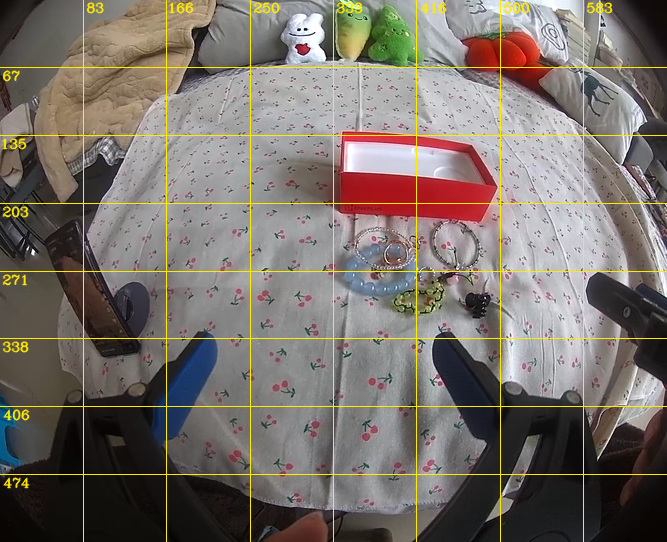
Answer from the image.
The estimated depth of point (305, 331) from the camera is 8.5 inches.
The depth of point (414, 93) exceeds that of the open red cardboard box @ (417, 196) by 6.1 inches.
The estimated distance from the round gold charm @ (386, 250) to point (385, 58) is 24.9 inches.
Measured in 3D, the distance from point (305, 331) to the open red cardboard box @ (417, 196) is 7.0 inches.
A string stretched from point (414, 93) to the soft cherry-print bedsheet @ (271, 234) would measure 16.2 inches.
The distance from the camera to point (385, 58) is 21.0 inches.
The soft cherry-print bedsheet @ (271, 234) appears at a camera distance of 10.9 inches.
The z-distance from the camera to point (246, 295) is 9.4 inches.
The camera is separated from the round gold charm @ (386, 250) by 10.3 inches.
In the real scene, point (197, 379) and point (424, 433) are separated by 6.8 inches, point to point.
